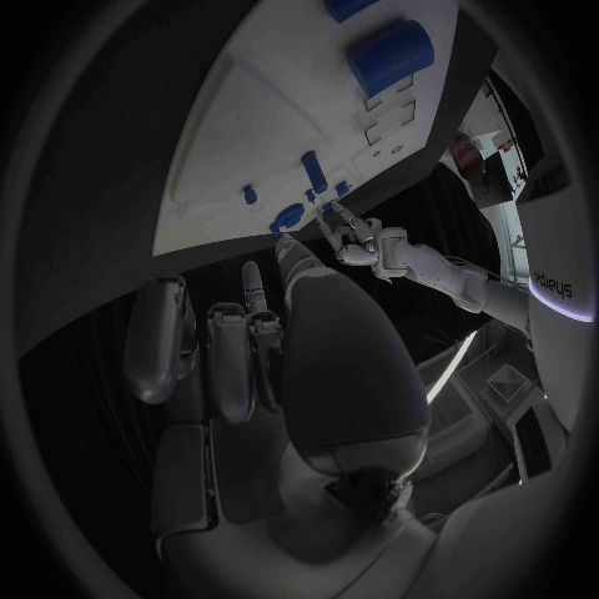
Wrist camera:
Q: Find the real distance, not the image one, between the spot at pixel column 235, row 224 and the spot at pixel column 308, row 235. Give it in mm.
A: 423
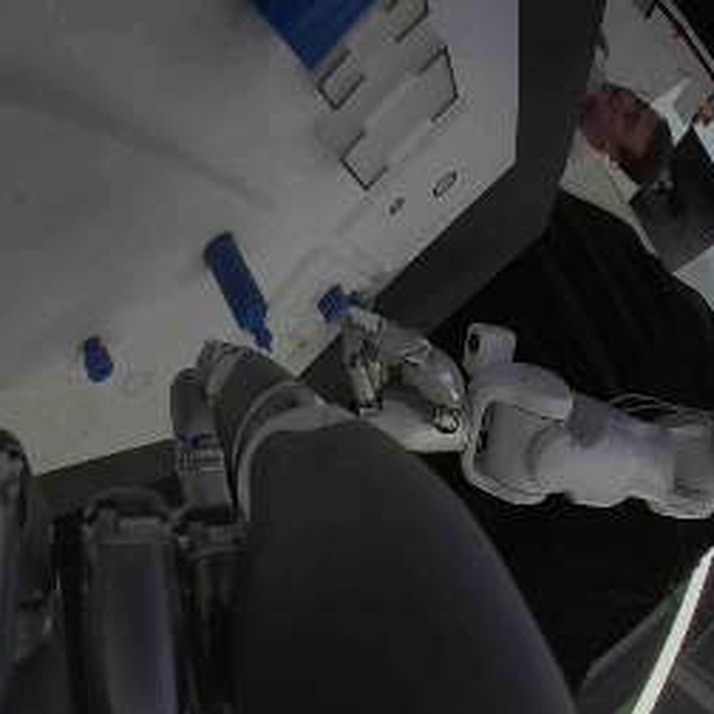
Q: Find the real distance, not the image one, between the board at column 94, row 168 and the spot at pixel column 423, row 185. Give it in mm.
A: 234
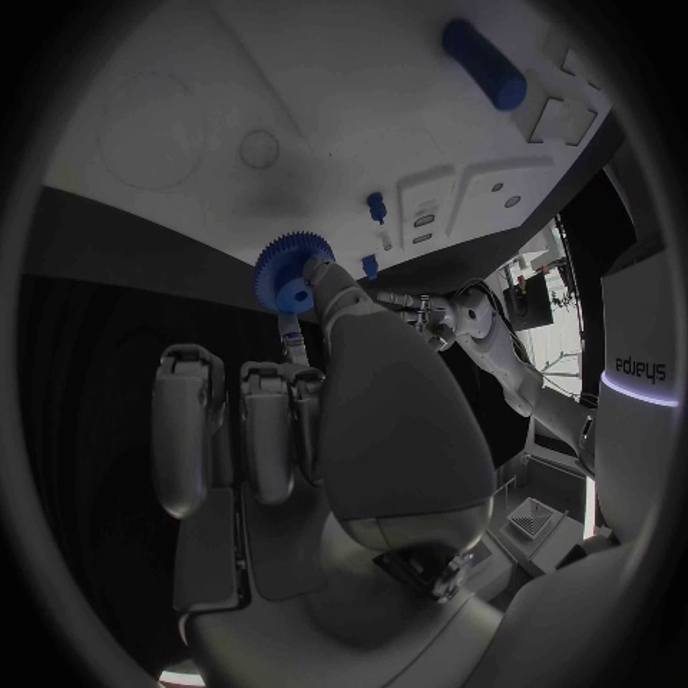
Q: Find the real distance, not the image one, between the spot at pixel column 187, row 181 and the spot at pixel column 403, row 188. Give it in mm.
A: 161
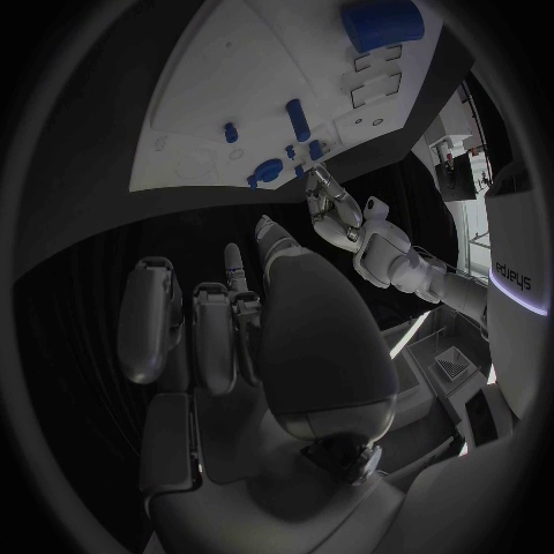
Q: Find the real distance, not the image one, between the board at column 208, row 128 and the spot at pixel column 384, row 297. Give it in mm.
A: 1397
